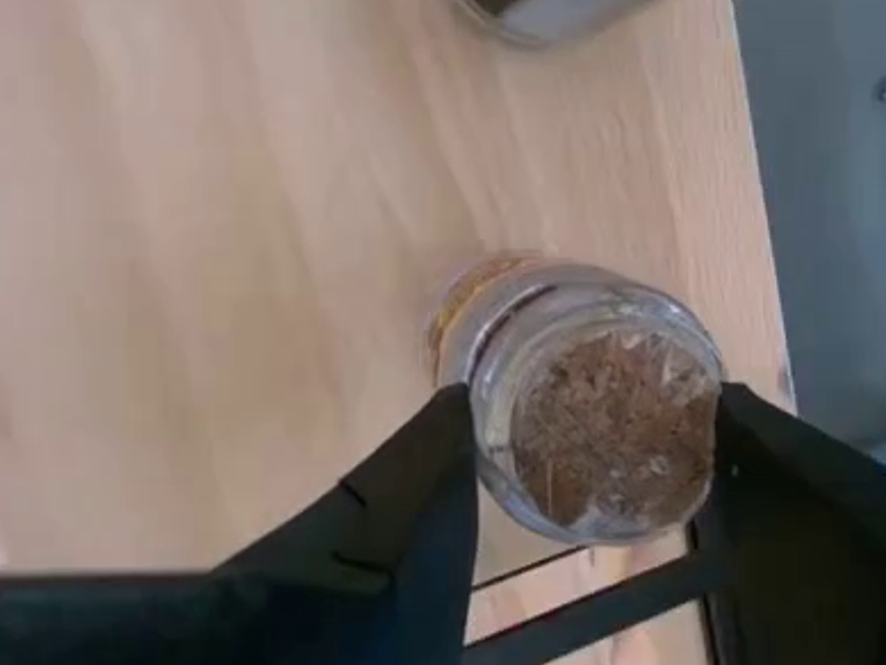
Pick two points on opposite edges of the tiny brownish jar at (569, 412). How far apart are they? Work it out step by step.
Real size ≈ 4.2 cm
Endpoints: (556, 539), (586, 267)
Size in the image = √((586 − 556)² + (539 − 267)²) = 274 px
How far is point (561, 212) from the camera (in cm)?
18.6
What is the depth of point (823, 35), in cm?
116.6
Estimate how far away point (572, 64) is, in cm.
18.3
